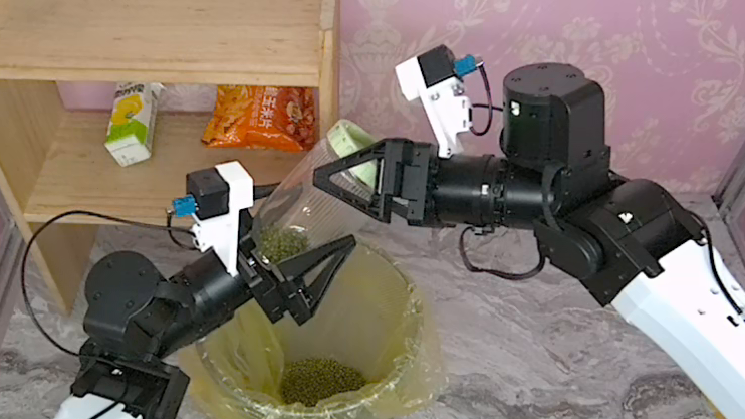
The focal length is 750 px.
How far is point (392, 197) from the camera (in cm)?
58.3
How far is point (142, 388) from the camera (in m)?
0.613
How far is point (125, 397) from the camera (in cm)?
59.9
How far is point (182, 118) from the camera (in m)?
1.033
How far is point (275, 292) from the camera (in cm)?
63.6
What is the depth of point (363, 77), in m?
1.081
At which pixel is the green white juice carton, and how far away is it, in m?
(134, 107), 0.971 m
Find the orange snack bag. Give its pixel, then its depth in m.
(239, 117), 0.972 m
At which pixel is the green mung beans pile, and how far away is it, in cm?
(302, 380), 97.3 cm
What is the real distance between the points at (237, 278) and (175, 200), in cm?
9.5
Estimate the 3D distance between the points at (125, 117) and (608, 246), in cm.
67.3
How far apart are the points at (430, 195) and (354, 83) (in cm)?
54.2
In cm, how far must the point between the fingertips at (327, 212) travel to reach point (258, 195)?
6.6
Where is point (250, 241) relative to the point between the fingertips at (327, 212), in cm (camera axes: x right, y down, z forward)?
-6.8, 2.8, -3.1
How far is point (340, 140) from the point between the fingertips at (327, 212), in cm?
8.6
